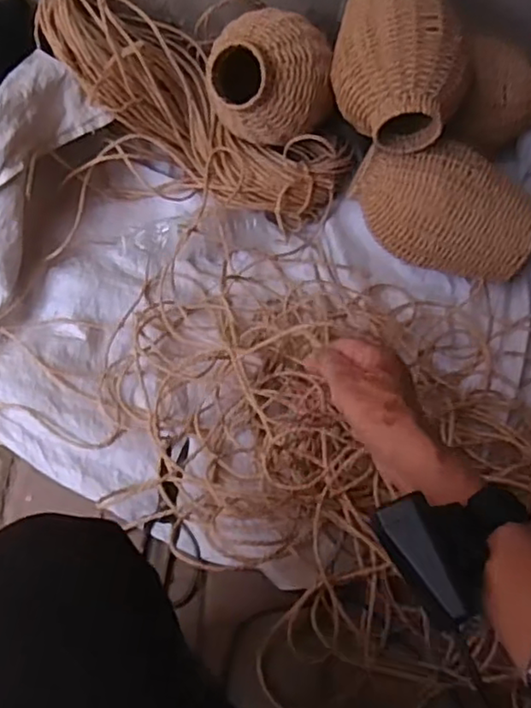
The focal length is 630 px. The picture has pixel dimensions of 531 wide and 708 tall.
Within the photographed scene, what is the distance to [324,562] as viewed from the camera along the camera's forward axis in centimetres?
77.4

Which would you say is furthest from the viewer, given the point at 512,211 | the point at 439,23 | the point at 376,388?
the point at 512,211

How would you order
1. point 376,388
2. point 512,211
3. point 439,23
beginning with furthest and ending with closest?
1. point 512,211
2. point 439,23
3. point 376,388

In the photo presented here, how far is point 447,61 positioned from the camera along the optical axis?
0.759m

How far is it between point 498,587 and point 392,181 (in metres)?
0.624

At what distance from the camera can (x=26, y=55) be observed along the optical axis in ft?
2.863

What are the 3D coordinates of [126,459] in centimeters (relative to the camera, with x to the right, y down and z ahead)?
(-17.9, 13.5, 81.5)

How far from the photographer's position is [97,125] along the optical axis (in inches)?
34.70

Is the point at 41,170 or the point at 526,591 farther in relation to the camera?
the point at 41,170

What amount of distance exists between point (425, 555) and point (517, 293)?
69.9 cm

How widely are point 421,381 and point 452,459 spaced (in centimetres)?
47.4

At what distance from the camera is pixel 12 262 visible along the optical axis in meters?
0.856

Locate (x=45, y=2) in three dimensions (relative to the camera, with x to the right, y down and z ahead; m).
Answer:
(-0.299, -0.480, 0.830)

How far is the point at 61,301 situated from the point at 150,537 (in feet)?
1.180

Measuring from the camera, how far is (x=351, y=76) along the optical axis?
79.9cm

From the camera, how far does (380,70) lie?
0.769 metres

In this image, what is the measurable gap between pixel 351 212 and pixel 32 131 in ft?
1.577

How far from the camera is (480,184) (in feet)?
2.757

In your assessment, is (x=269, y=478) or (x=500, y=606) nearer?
(x=500, y=606)

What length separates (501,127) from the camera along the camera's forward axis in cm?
94.1

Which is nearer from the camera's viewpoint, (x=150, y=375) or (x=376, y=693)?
(x=376, y=693)

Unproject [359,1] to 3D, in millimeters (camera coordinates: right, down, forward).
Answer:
(126, -472, 821)

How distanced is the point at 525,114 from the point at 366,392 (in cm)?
71.1
